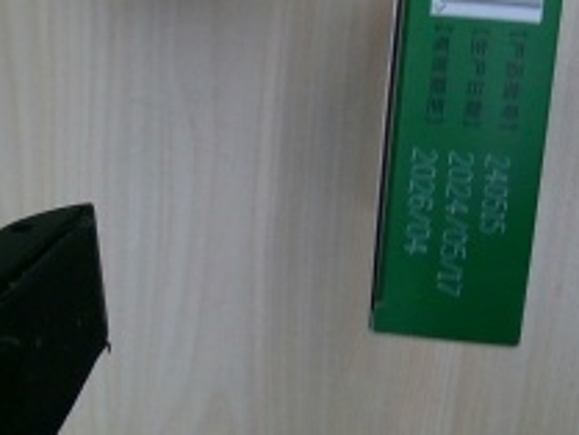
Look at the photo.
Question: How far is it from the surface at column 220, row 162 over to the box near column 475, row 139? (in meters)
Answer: Approx. 0.168 meters

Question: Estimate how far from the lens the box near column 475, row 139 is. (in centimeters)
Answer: Approx. 10.7 centimeters

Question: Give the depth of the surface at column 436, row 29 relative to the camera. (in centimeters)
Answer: Approx. 10.5 centimeters

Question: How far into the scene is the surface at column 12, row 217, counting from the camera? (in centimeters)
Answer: Approx. 28.9 centimeters

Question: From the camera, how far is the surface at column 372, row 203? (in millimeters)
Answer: Approx. 251 millimeters

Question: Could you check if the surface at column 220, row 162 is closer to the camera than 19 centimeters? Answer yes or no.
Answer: No

